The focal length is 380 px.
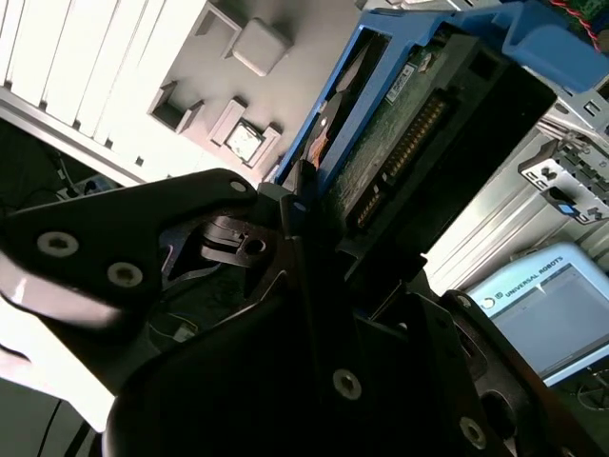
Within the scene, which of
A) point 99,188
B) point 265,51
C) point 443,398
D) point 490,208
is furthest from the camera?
point 99,188

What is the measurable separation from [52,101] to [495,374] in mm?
494

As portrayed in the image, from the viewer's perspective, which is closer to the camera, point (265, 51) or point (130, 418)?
point (130, 418)

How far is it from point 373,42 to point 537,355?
53.6 centimetres

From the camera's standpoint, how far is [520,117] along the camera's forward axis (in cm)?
9.3

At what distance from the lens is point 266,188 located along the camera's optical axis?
0.129 metres

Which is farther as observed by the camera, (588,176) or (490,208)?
(490,208)

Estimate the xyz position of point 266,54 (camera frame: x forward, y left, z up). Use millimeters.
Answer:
(255, 25, 117)

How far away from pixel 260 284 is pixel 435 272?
45.1cm

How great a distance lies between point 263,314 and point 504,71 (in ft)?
0.260

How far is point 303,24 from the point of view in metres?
0.366

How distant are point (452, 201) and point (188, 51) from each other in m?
0.362

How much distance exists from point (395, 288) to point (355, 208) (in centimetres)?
2.9

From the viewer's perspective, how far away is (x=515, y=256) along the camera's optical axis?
1.578 feet

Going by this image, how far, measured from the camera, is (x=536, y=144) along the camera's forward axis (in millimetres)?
423

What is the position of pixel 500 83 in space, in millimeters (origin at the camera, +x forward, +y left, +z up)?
(89, -47, 34)

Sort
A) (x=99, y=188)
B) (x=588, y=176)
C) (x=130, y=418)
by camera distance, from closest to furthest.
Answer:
1. (x=130, y=418)
2. (x=588, y=176)
3. (x=99, y=188)

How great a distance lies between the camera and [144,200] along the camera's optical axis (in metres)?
0.088

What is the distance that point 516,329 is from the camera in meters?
0.506

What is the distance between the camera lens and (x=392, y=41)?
134 mm

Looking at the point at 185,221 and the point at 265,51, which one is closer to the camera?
the point at 185,221

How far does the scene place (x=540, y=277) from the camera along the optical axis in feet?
1.527

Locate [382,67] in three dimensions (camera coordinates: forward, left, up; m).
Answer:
(0.134, -0.028, 0.057)
